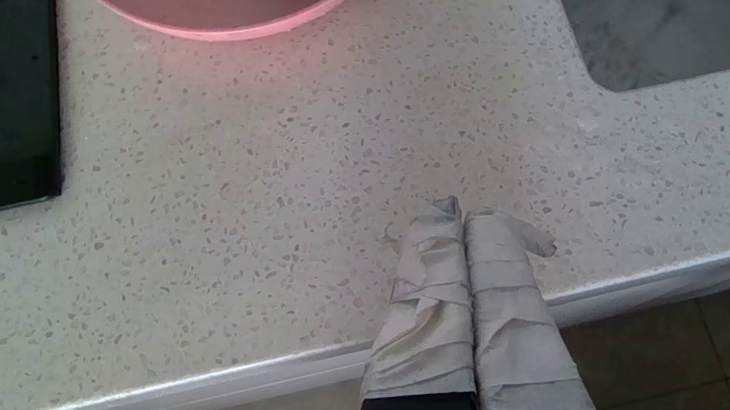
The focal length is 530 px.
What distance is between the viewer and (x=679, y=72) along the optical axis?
0.909 feet

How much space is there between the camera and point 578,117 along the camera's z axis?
0.904 ft

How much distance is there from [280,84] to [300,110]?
0.020 metres

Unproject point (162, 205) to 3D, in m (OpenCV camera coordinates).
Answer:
(-0.105, 0.001, 0.288)

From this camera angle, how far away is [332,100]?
29.5 cm

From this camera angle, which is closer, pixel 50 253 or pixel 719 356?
pixel 50 253

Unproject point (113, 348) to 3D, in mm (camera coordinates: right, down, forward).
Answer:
(-123, 72, 266)

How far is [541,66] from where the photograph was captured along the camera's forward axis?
0.287 metres

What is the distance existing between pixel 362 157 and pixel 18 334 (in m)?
0.196

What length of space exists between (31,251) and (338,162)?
16.7 cm

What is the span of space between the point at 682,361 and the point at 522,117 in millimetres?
1089

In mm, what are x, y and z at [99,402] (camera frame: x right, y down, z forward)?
(-128, 97, 260)

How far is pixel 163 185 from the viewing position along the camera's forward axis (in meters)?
0.291

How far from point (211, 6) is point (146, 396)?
0.214 metres

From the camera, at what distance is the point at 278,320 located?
0.858 ft

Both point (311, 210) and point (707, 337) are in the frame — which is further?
point (707, 337)

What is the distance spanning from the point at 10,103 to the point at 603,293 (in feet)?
1.103

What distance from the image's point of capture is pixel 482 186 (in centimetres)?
27.0

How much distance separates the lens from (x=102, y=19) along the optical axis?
330mm

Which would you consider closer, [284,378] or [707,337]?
[284,378]

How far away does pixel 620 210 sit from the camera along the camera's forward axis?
0.845 ft
